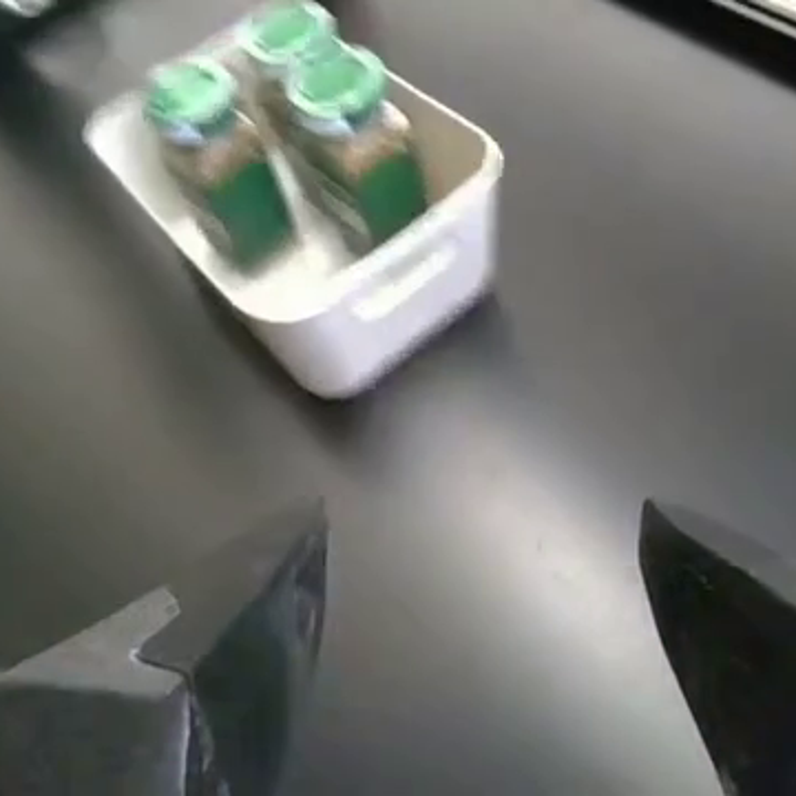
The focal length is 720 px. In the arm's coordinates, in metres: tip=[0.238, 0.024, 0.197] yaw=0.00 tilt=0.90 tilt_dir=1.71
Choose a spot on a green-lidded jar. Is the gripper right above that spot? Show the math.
Green-lidded jar: pixel (213, 144)
Spot straight below the gripper: (535, 703)
Gap right in the image ~ -0.129 m
Gap up in the image ~ 0.235 m
Image right, in the arm's axes = (cos(yaw), sin(yaw)) = (cos(0.00), sin(0.00)) = (1.000, 0.000)
Image up, in the arm's axes = (-sin(yaw), cos(yaw)) = (0.000, 1.000)
Move = gap right * image right + gap up * image up = -0.129 * (1.000, 0.000) + 0.235 * (0.000, 1.000) = (-0.129, 0.235) m
Target = tip + move = (0.238, 0.024) + (-0.129, 0.235) = (0.109, 0.259) m
Distance to move = sqrt((-0.129)**2 + 0.235**2) = 0.268 m
Lined up (within 0.02 m)? 0.268 >= 0.02, so no
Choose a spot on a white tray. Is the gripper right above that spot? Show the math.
White tray: pixel (339, 310)
Spot straight below the gripper: (535, 703)
Gap right in the image ~ -0.069 m
Gap up in the image ~ 0.149 m
Image right, in the arm's axes = (cos(yaw), sin(yaw)) = (cos(0.00), sin(0.00)) = (1.000, 0.000)
Image up, in the arm's axes = (-sin(yaw), cos(yaw)) = (0.000, 1.000)
Move = gap right * image right + gap up * image up = -0.069 * (1.000, 0.000) + 0.149 * (0.000, 1.000) = (-0.069, 0.149) m
Target = tip + move = (0.238, 0.024) + (-0.069, 0.149) = (0.169, 0.173) m
Distance to move = sqrt((-0.069)**2 + 0.149**2) = 0.164 m
Lined up (within 0.02 m)? 0.164 >= 0.02, so no
